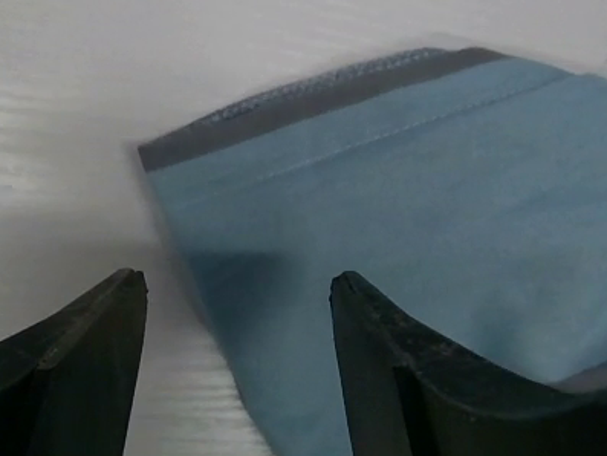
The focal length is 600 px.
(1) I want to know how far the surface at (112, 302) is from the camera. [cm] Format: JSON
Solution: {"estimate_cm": 12.2}
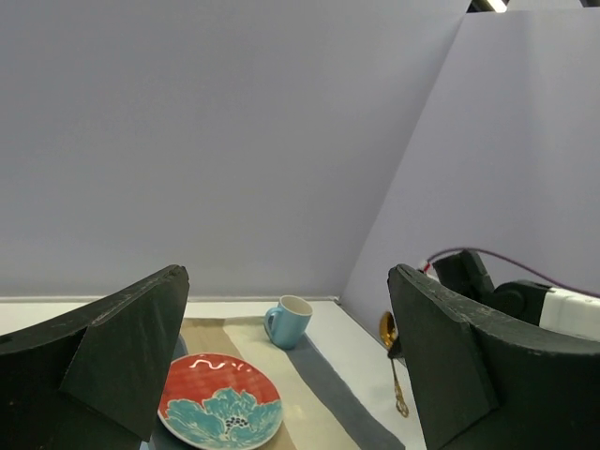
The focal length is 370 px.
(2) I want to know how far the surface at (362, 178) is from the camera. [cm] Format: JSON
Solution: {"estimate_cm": 106.7}
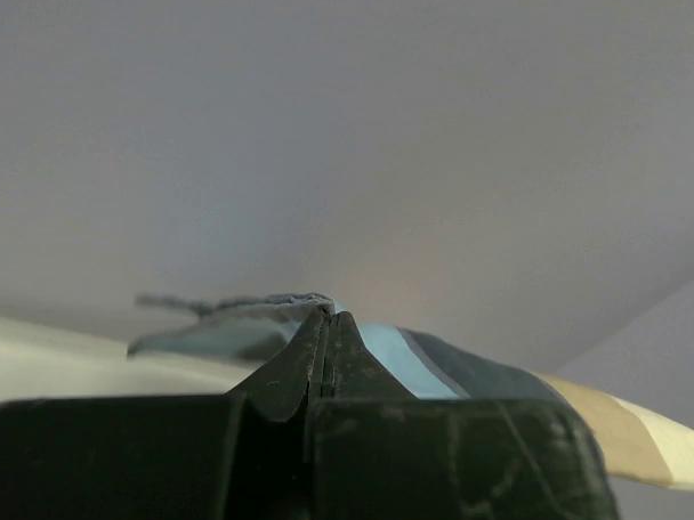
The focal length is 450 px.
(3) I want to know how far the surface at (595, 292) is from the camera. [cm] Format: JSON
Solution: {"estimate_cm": 73.6}
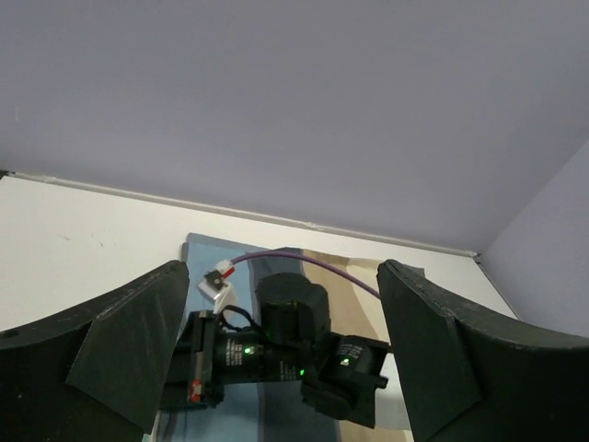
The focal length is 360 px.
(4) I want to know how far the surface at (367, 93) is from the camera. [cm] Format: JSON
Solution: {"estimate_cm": 67.5}
